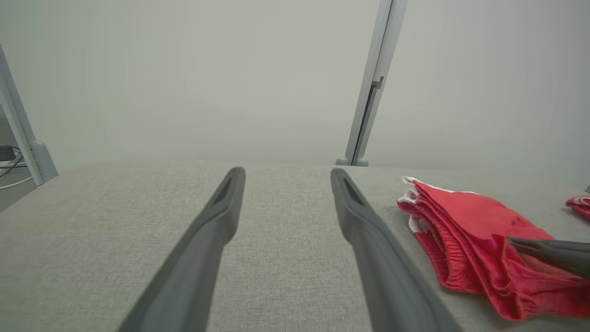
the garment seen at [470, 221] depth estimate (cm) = 23.4
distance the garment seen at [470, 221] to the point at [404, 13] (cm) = 57.4
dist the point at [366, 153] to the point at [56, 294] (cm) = 76.0
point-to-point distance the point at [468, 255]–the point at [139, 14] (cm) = 78.8
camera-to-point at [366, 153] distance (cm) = 77.7
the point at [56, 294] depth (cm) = 17.9
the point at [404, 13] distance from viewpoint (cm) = 58.2
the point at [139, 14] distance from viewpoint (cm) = 54.9
